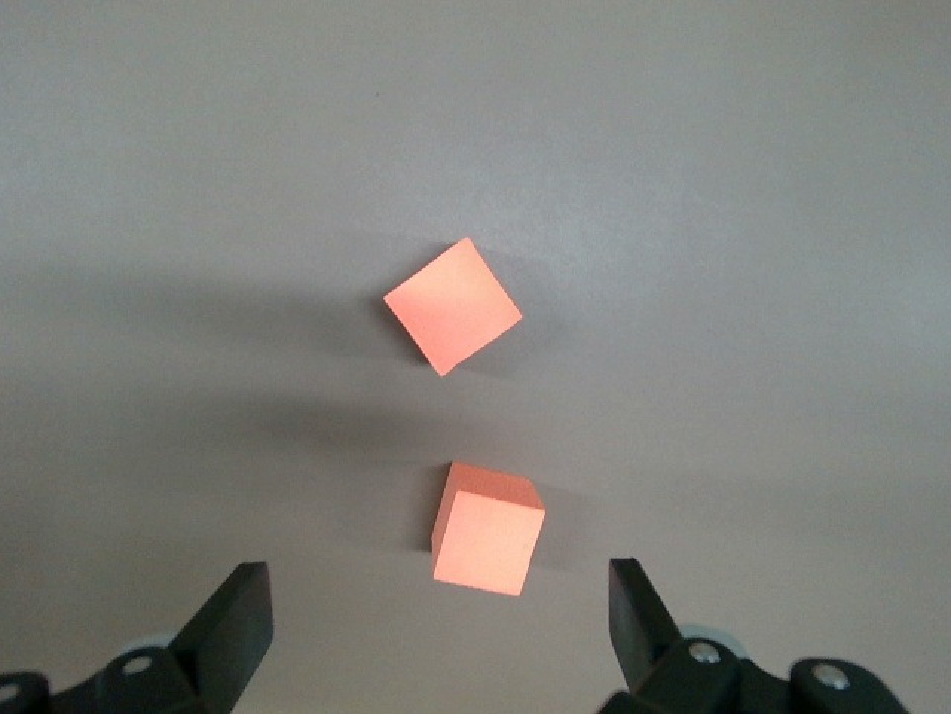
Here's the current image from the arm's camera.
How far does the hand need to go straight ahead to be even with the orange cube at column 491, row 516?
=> 19.5 cm.
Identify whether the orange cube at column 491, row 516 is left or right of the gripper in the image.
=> For the orange cube at column 491, row 516, it's right.
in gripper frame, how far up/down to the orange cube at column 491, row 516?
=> It's 6.3 cm down in the gripper's frame.
